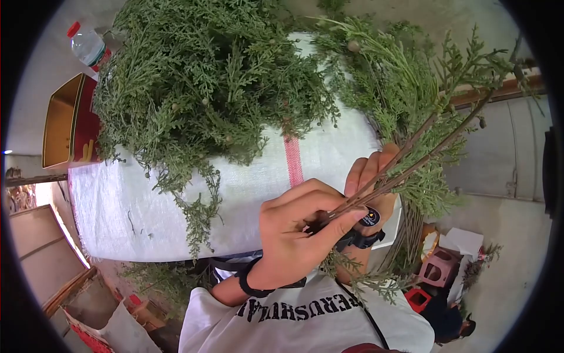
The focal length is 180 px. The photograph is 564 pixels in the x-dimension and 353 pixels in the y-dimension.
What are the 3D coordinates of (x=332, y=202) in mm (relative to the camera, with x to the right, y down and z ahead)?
(45, 27, 155)

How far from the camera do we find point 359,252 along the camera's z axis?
0.289 meters

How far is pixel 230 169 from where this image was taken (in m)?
0.329

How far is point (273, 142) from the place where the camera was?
0.346 m

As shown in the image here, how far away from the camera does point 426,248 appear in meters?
1.304

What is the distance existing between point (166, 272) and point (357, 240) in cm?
71.1

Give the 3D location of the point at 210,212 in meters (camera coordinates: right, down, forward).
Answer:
(-0.126, 0.071, 0.298)

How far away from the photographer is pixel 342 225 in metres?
0.154

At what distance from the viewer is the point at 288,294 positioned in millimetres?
299

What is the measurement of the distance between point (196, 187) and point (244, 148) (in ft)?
0.388

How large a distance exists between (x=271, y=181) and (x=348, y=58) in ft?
1.119

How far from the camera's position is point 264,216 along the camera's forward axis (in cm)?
15.6

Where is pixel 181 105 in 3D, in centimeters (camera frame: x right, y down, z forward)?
(-10.6, -7.1, 16.0)

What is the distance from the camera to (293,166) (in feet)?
1.161

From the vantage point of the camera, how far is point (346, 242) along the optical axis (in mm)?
267
